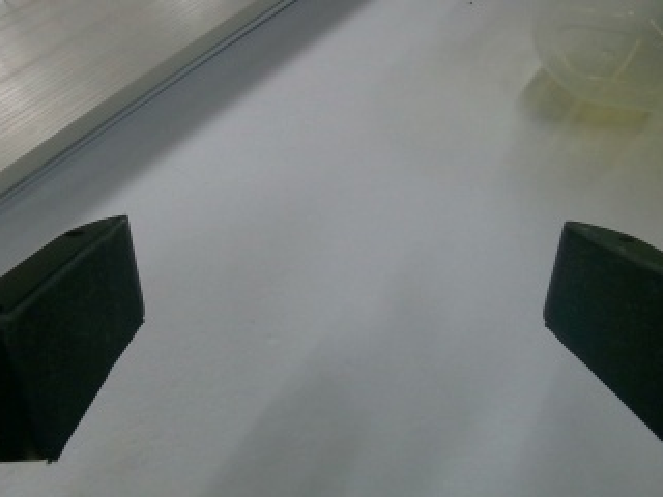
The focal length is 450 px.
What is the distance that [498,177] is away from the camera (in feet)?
0.659

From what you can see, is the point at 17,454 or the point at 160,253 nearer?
the point at 17,454

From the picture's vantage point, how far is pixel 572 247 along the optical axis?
93mm

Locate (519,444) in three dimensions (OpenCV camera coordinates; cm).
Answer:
(5.7, 6.0, 13.9)

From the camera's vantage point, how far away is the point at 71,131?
0.213m

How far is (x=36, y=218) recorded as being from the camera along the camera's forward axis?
19.7 cm

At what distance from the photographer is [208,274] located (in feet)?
0.582

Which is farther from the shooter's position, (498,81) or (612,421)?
(498,81)

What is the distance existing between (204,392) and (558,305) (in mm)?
112

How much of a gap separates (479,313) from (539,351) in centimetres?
2.3

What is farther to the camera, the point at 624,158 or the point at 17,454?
the point at 624,158

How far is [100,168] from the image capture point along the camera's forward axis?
0.214 m

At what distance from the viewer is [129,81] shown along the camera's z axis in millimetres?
228

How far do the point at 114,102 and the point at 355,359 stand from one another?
0.177m

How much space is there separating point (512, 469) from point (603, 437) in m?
0.030

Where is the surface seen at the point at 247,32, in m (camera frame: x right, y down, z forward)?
(-0.051, -0.132, 0.272)

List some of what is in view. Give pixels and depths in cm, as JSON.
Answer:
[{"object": "bowl", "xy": [620, 63], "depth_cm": 24.2}]

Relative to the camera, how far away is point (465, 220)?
0.618 feet
